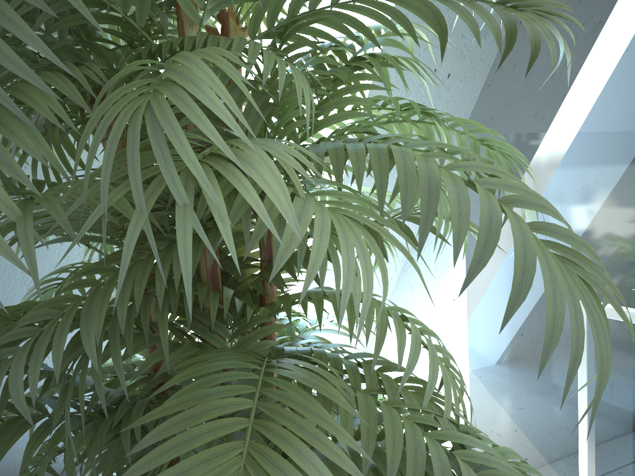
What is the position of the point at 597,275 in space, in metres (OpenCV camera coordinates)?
(0.20, 0.03, 0.40)

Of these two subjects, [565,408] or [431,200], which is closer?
[431,200]

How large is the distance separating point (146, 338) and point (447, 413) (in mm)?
321

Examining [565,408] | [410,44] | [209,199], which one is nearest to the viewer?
[209,199]

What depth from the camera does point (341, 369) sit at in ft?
2.06

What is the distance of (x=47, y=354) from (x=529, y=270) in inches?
21.3

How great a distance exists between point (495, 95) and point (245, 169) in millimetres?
1671

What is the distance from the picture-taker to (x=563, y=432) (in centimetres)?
171

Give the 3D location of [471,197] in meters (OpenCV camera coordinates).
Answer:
(0.55, -0.15, 1.98)

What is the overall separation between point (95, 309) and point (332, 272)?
1.72 m

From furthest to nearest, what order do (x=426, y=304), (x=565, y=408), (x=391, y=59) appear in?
(x=426, y=304) → (x=565, y=408) → (x=391, y=59)

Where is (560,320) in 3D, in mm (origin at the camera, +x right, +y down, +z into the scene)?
(165, 56, 372)

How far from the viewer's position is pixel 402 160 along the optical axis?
452 mm

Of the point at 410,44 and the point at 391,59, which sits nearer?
the point at 391,59

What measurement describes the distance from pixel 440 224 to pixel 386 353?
216 cm

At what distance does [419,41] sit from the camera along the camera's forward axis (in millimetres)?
1668

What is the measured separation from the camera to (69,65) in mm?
529

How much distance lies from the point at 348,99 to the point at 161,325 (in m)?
0.37

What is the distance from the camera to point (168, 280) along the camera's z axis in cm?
75

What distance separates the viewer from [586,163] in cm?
155

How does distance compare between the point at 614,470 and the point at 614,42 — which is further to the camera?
the point at 614,470

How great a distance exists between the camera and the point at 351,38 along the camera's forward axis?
0.74 meters

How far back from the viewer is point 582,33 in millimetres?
1521
